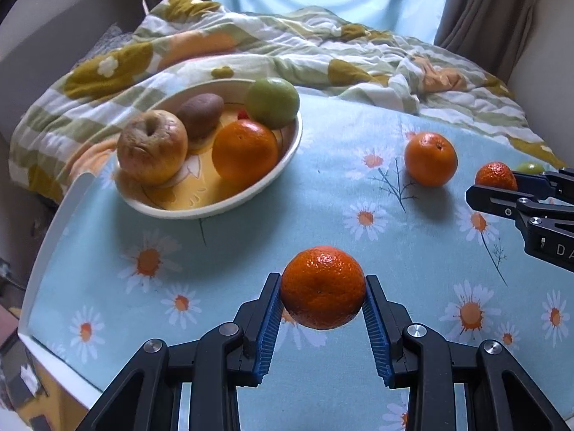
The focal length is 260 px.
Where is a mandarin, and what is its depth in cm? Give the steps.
Pixel: (321, 281)
Endpoints: (280, 287), (365, 287)
Apparent size = 365 - 280 = 85 px
Physical size ≈ 3.4 cm
Depth = focal length * physical size / apparent size = 260 * 3.4 / 85 = 10.4 cm
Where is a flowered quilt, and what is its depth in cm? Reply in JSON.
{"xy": [190, 41], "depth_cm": 60.9}
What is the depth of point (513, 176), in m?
0.157
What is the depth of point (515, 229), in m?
0.245
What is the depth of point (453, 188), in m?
0.264
